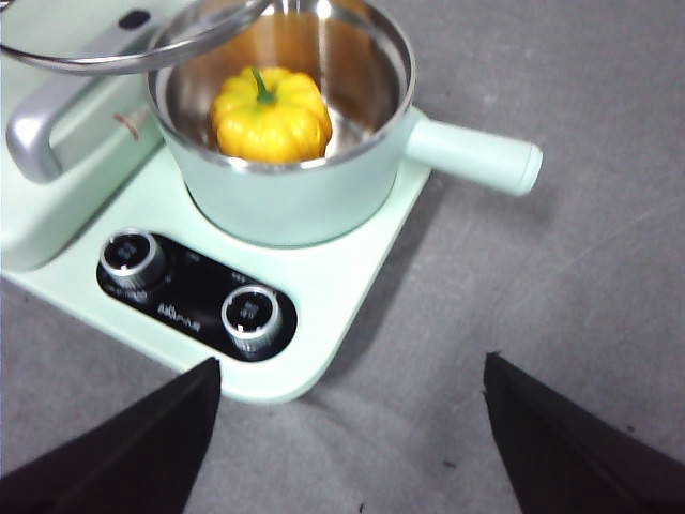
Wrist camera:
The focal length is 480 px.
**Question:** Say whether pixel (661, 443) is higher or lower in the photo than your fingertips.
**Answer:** lower

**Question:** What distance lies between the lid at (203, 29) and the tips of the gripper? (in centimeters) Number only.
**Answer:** 27.0

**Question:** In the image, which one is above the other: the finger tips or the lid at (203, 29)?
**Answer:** the lid at (203, 29)

